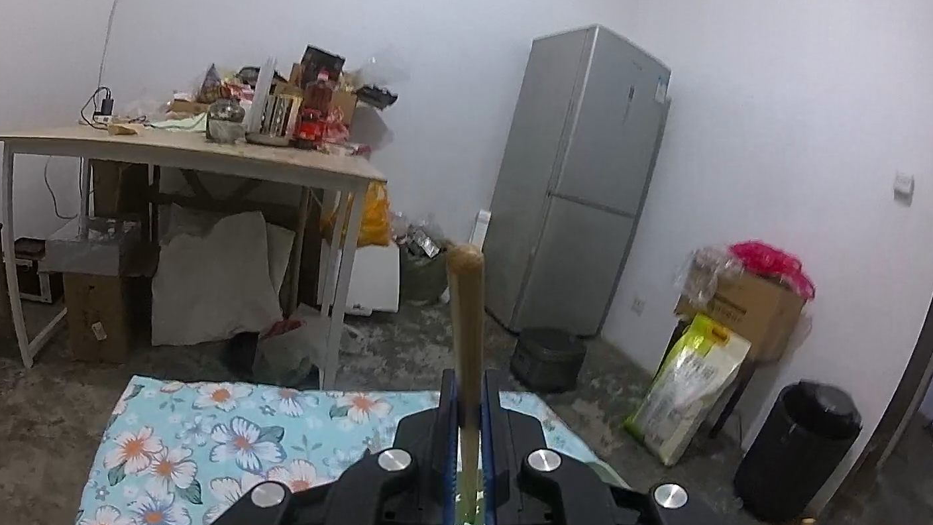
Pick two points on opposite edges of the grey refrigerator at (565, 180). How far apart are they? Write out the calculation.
Real size ≈ 82.0 cm
Endpoints: (501, 164), (643, 200)
Size in pixels = √((643 - 501)² + (200 - 164)²) = 146 px
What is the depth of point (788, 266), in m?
1.209
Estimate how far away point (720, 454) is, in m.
1.375
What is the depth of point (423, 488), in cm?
7.4
